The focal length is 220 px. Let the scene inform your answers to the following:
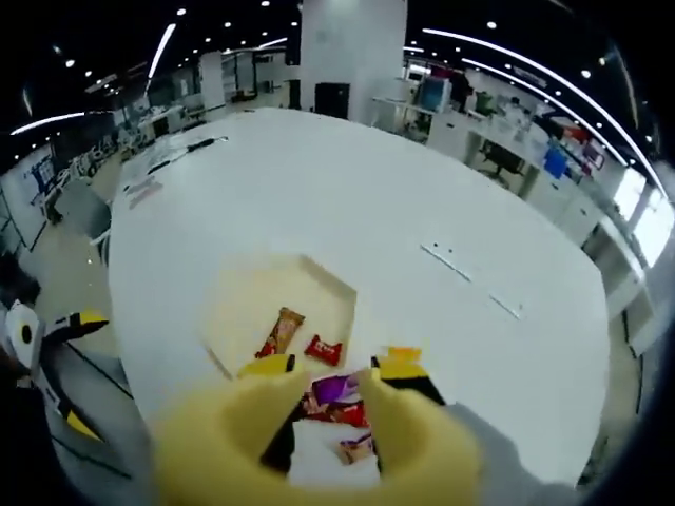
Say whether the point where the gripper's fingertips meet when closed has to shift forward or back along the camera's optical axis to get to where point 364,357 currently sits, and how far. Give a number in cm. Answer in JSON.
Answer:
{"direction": "forward", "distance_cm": 14.1}

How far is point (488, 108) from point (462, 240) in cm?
593.0

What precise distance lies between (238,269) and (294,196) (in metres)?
0.233

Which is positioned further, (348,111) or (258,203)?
(348,111)

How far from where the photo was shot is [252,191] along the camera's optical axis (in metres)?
0.520

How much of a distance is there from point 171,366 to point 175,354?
20mm

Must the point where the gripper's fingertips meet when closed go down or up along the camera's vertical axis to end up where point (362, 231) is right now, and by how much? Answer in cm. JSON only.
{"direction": "up", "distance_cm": 10.9}

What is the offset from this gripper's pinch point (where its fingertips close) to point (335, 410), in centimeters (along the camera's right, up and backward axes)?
(-0.9, -11.8, -8.3)

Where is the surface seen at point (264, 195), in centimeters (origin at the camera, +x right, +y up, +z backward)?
(-16.9, 15.4, -50.7)

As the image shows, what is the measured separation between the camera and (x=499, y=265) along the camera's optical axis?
38.4cm

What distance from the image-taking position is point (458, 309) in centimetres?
31.7

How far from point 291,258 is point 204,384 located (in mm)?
231

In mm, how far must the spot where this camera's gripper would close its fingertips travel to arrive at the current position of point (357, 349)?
163

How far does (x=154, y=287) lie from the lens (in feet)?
1.037

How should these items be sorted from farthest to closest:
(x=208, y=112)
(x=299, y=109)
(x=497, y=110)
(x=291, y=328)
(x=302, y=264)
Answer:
1. (x=208, y=112)
2. (x=497, y=110)
3. (x=299, y=109)
4. (x=302, y=264)
5. (x=291, y=328)

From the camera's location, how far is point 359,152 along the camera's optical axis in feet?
2.337

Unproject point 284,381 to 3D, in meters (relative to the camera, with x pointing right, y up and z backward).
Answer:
(-0.020, -0.050, -0.079)

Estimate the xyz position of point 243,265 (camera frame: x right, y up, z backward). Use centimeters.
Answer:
(-15.7, -1.1, -36.3)

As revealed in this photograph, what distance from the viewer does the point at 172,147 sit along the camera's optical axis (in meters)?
0.864

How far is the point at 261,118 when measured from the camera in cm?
111.0

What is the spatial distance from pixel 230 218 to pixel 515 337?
0.616 m

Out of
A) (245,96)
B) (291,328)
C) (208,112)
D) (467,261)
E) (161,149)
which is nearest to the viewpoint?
(291,328)

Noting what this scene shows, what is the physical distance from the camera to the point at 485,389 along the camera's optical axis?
0.223 metres

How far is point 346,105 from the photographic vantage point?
86.89 inches

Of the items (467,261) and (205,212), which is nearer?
(467,261)

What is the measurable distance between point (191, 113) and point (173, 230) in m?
6.105
